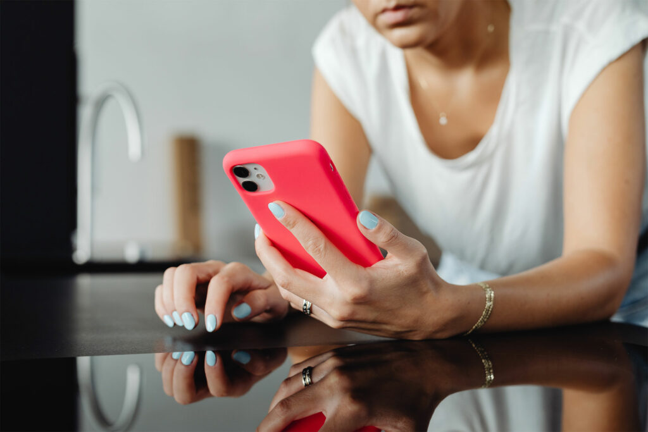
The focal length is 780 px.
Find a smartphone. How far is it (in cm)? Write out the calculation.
Location: (302, 192)
Opposite edges: (241, 148), (372, 264)
Span in the image = √((372 - 241)² + (264 - 148)²) = 175 px
Physical span ≈ 13.2 cm
Distance = focal length × physical span / span in the image = 780 × 13.2 / 175 = 58.8 cm
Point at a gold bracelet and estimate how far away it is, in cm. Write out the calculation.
Location: (486, 307)
Opposite edges: (466, 335), (490, 288)
Span in the image = √((490 - 466)² + (335 - 288)²) = 53 px
Physical span ≈ 4.6 cm
Distance = focal length × physical span / span in the image = 780 × 4.6 / 53 = 67.7 cm
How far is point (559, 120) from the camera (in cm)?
93.1
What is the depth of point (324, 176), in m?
0.568
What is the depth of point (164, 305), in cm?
70.3
